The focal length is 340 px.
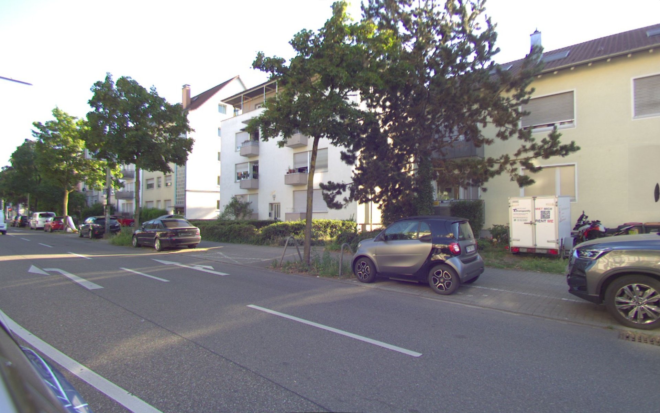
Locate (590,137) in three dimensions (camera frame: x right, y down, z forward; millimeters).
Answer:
(11134, -2779, 14395)

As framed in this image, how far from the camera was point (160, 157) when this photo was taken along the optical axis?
17055 millimetres

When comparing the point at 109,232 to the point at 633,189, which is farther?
the point at 109,232

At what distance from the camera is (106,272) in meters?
9.00

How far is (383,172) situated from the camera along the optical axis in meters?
11.2

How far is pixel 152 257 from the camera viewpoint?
12924 mm

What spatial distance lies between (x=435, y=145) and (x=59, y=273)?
494 inches

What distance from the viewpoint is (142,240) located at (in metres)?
15.9

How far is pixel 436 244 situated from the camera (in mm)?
6960

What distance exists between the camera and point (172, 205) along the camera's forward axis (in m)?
38.5

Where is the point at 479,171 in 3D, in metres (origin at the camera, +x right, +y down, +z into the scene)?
(5.36, -1.13, 11.92)

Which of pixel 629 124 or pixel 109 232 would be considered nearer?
pixel 629 124

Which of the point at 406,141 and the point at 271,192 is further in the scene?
the point at 271,192

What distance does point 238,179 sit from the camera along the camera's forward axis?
33.9 m

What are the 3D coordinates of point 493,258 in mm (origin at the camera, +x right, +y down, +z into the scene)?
(5495, 1674, 11153)

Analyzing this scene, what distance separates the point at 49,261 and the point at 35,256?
2.09m

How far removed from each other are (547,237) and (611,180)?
645cm

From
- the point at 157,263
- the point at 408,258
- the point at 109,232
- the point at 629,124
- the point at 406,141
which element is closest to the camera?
the point at 408,258

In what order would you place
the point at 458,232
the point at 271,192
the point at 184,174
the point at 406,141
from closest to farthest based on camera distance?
the point at 458,232, the point at 406,141, the point at 271,192, the point at 184,174

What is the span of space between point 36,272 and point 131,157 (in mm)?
11870

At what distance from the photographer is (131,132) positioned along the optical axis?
1897 centimetres

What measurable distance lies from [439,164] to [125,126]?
52.4 feet

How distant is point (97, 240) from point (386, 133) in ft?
68.4
